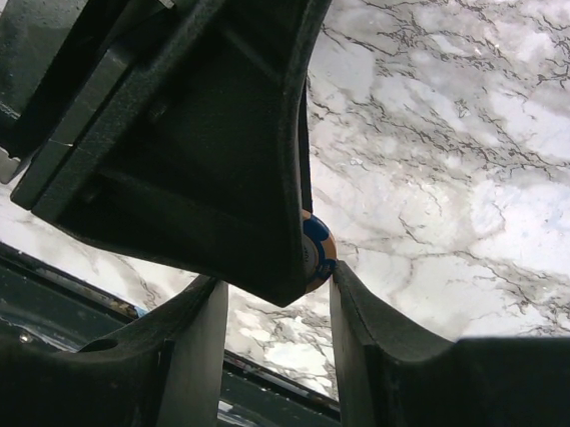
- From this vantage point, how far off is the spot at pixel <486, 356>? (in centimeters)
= 3.2
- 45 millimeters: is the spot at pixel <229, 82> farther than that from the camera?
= yes
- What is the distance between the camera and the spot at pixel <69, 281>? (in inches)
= 13.6
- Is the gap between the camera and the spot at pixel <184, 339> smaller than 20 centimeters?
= yes
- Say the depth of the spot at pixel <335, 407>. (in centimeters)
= 38.1
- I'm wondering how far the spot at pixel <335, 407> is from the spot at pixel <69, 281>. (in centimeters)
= 27.3
